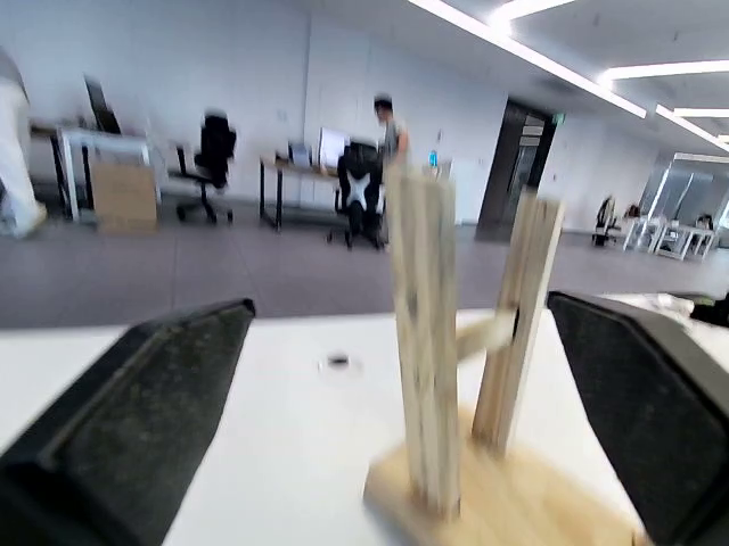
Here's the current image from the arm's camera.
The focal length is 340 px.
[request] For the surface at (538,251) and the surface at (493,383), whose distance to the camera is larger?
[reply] The surface at (493,383).
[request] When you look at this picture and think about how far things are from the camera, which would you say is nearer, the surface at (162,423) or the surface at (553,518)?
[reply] The surface at (162,423).
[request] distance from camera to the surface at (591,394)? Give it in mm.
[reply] 79 millimeters.
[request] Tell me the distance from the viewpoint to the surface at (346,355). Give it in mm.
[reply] 442 millimeters.
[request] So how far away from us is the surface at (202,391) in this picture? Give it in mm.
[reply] 75 millimeters.
